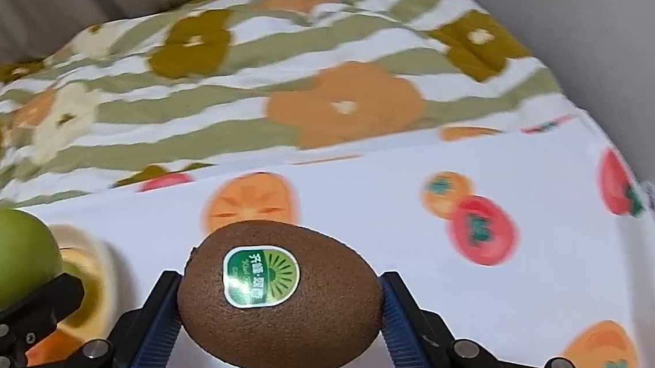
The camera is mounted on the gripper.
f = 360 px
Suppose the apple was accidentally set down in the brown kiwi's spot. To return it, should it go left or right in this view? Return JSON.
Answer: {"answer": "left"}
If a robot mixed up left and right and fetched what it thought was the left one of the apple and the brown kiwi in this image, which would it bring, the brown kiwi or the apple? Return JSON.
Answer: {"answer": "the brown kiwi"}
